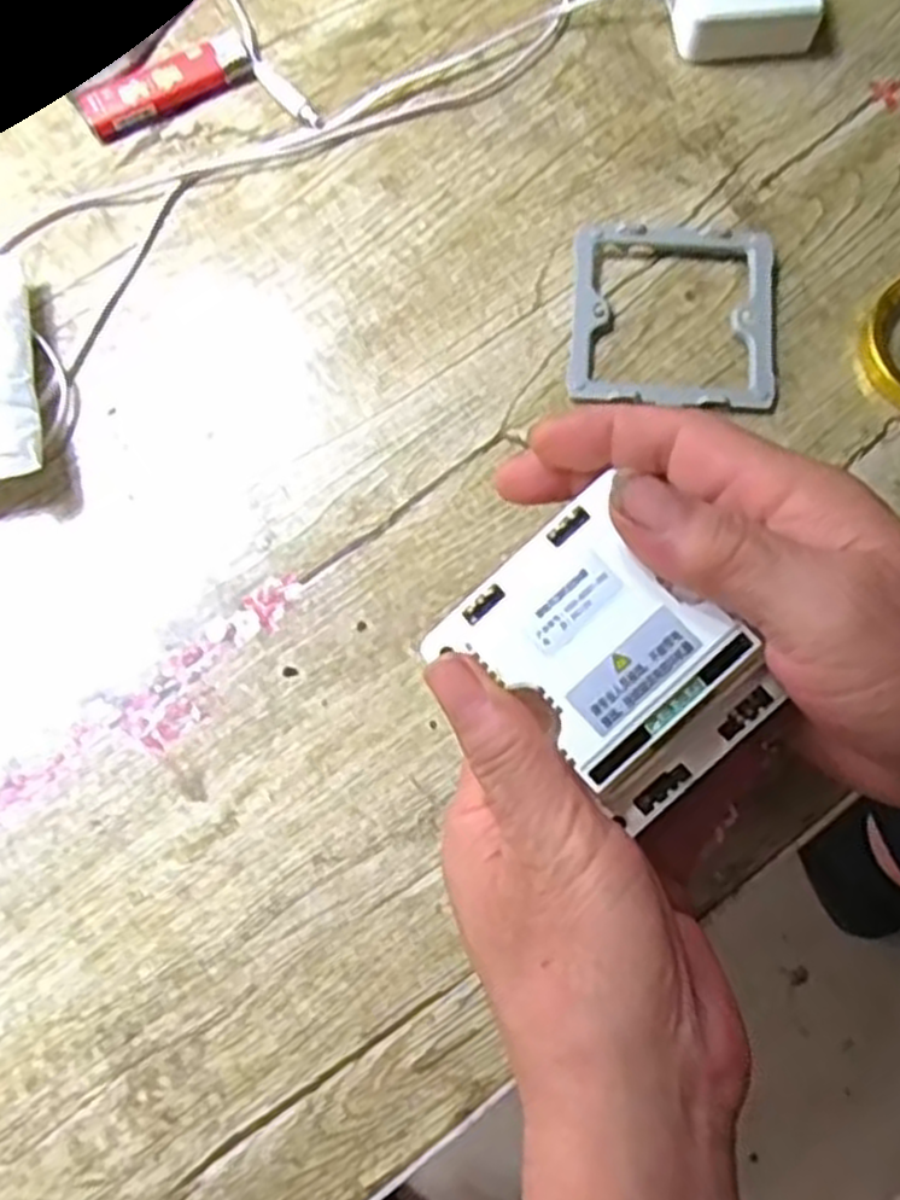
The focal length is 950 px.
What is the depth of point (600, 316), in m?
0.392
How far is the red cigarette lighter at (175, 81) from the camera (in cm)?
44.7
